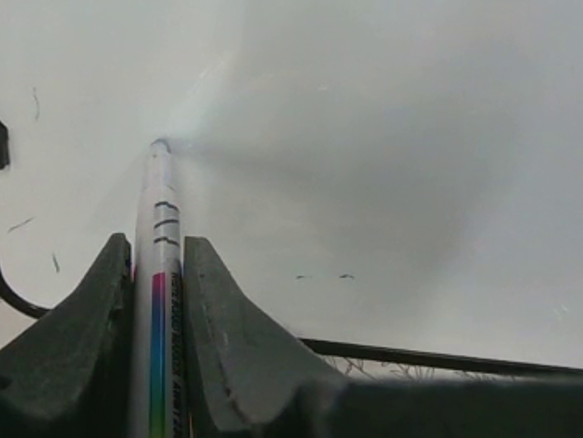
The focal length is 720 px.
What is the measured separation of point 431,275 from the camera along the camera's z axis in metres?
0.22

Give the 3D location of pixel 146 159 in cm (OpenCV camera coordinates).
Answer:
(-4.2, -1.7, 20.0)

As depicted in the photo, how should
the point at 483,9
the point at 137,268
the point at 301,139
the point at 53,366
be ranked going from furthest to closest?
the point at 301,139
the point at 483,9
the point at 137,268
the point at 53,366

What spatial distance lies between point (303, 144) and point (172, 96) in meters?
0.04

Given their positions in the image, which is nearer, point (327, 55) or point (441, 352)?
point (327, 55)

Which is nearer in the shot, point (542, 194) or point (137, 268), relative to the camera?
point (137, 268)

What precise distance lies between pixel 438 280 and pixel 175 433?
0.454ft

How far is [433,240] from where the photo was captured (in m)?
0.21

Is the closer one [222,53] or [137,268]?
[137,268]

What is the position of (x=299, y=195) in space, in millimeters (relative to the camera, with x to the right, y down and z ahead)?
(1, -7, 207)

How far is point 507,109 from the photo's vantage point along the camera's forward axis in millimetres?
187

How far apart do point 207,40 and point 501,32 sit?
70mm

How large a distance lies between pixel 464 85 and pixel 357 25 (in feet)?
0.10

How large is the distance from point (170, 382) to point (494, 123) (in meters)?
0.12

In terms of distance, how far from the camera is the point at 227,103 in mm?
191

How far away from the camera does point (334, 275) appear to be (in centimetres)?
22.2

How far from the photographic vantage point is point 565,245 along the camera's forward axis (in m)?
0.21

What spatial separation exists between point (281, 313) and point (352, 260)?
0.03 meters

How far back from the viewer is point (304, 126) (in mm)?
194

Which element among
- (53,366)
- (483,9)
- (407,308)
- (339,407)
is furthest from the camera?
(407,308)

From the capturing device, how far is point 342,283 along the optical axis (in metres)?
0.22

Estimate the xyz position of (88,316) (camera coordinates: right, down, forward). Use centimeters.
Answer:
(-2.8, 1.4, 9.8)

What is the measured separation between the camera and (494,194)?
0.20 metres
